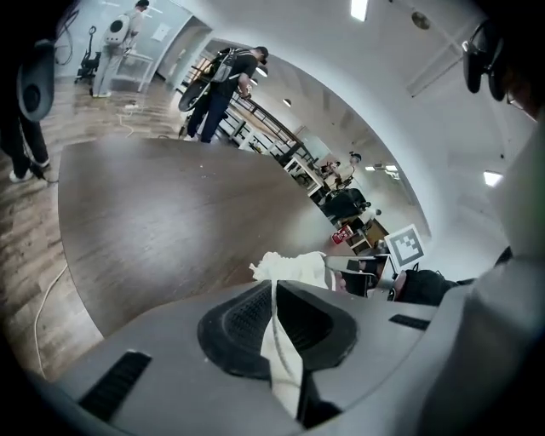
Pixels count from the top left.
Query: depth from camera for the spot at pixel (174,203)
(in millimetres) Return JSON.
Result: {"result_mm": 150}
Query: How much farther from the camera is the spot at pixel (235,108) than the spot at pixel (279,171)? (in millimetres) Return JSON.
Result: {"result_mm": 813}
Query: Estimate the camera's range to the spot at pixel (348,106). (in millimetres) Return JSON.
Result: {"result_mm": 1693}
Query: Need depth of the spot at pixel (166,128) from the camera. (in millimetres) Return JSON.
Result: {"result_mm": 1295}
